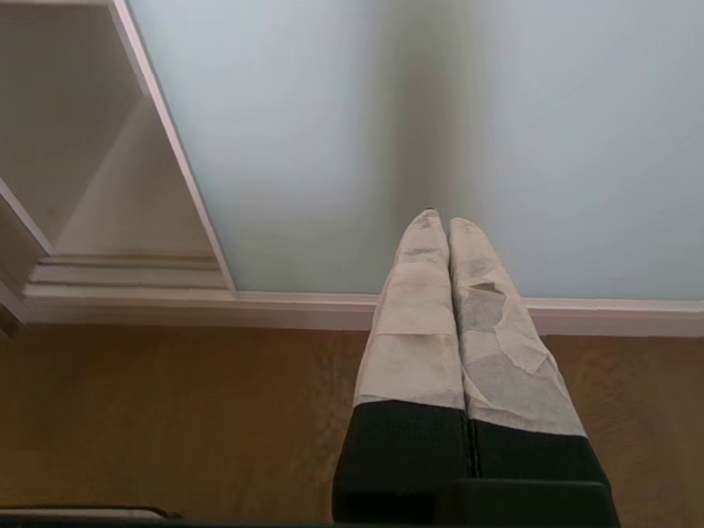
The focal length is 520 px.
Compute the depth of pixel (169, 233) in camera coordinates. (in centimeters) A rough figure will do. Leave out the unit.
98
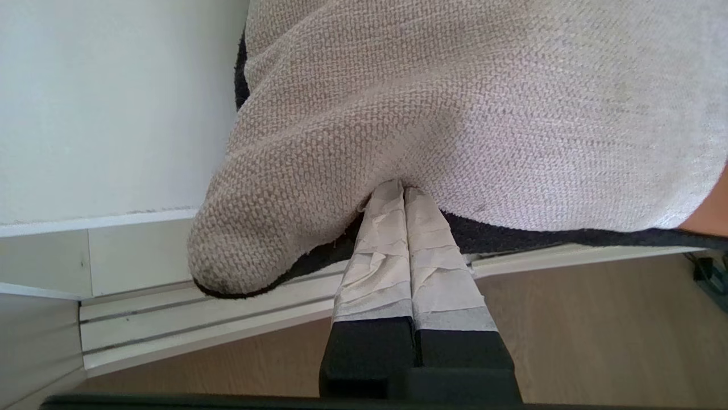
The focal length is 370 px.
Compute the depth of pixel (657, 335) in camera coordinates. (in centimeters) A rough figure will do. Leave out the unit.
126
